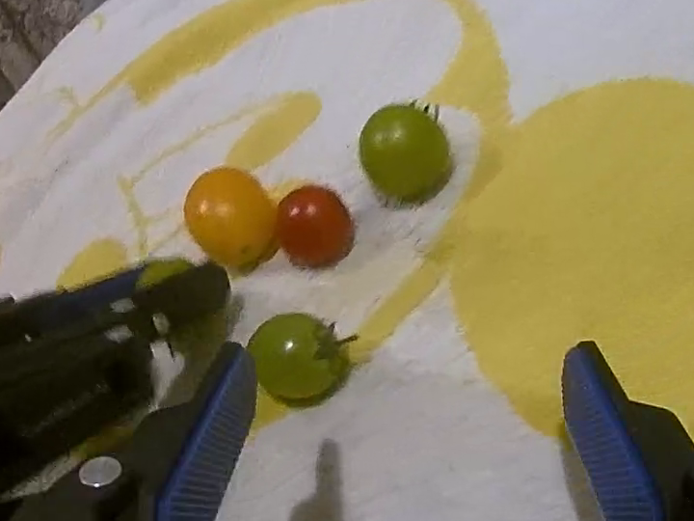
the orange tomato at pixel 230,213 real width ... 3.4 cm
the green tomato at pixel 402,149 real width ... 3.4 cm
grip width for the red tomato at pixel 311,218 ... 2.9 cm
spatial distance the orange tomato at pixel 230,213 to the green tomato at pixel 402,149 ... 6.9 cm
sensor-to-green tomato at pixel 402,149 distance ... 21.2 cm
